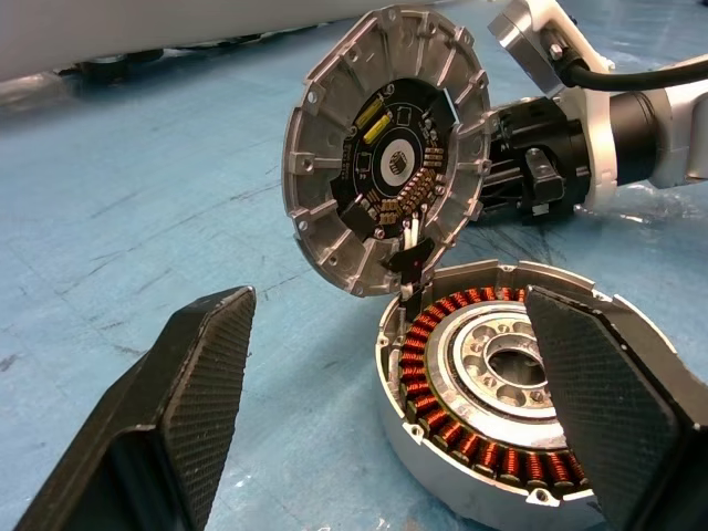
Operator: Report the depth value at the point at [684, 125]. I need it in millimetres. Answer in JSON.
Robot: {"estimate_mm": 193}
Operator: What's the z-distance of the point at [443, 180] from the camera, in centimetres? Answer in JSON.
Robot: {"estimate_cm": 15.5}
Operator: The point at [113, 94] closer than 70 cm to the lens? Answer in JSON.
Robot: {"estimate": true}
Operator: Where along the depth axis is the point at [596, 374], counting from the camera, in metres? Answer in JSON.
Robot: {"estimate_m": 0.076}
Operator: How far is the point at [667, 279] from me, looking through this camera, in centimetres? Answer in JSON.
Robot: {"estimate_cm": 19.9}
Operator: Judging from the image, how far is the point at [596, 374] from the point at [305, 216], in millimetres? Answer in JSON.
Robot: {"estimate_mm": 77}
